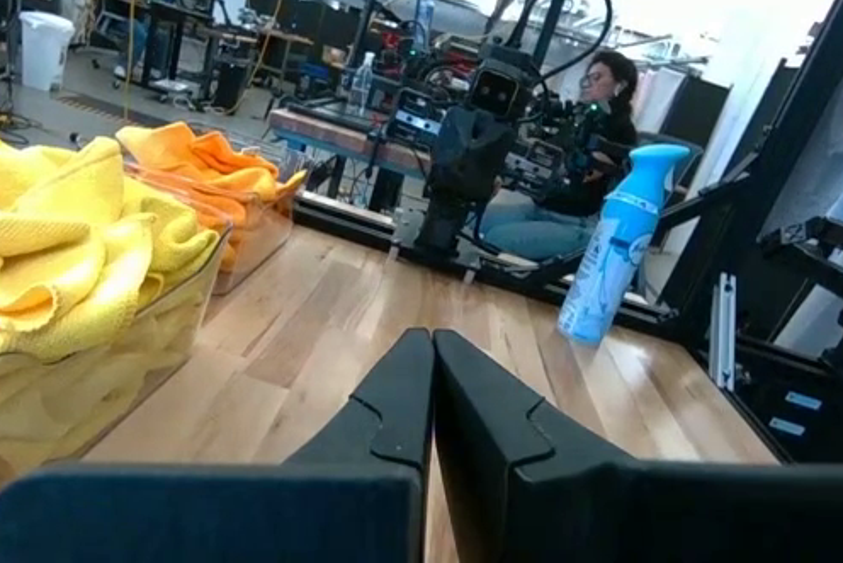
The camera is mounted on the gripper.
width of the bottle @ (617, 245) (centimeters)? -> about 5.9 centimeters
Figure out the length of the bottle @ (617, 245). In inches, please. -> about 9.5 inches
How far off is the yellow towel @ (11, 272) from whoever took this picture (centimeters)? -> about 25.6 centimeters
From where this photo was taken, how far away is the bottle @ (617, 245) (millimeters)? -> about 618 millimeters
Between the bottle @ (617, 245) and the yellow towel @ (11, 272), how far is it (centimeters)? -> about 56.7 centimeters
